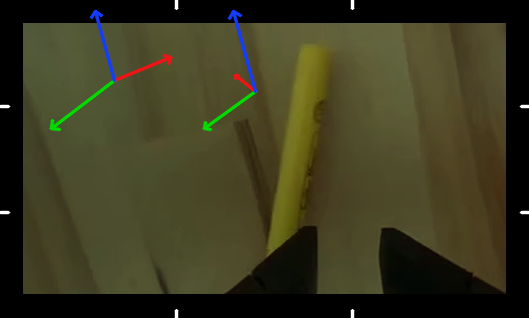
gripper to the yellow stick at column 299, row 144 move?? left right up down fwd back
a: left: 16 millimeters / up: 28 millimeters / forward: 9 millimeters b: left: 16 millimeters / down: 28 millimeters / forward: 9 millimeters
a: left: 16 millimeters / up: 28 millimeters / forward: 9 millimeters
